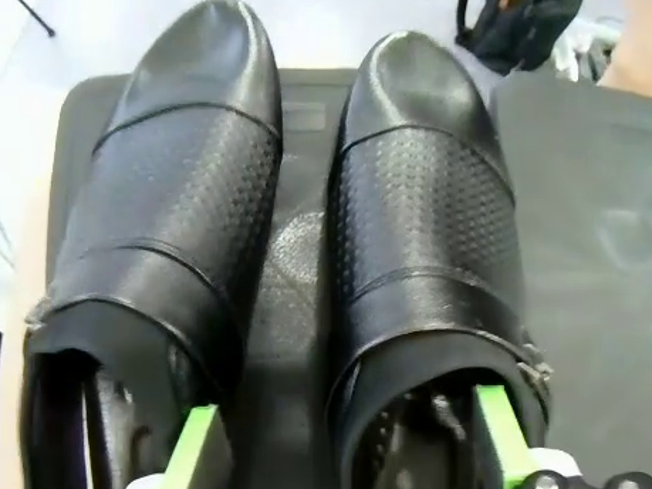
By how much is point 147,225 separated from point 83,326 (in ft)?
0.144

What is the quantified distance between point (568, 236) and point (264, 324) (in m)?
0.158

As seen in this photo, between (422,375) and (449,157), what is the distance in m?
0.102

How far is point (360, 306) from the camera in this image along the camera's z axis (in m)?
0.158

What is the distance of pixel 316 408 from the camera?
224 mm

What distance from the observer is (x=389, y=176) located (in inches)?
7.42

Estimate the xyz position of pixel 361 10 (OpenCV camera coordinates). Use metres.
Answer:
(0.116, -0.805, 1.651)

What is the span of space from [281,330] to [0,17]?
2076mm

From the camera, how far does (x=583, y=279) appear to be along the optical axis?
0.243 metres

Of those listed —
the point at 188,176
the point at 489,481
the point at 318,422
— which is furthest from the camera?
the point at 318,422

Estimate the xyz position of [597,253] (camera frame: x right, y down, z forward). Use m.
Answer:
(0.142, 0.003, 0.246)

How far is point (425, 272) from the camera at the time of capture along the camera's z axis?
15.8 cm

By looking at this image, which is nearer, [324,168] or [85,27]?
[324,168]

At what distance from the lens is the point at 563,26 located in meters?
1.310

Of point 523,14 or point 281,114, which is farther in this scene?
point 523,14

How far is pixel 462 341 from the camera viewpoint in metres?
0.130

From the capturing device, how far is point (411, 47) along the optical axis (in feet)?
0.745

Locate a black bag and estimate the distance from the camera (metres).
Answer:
[517,9], 1.247 metres
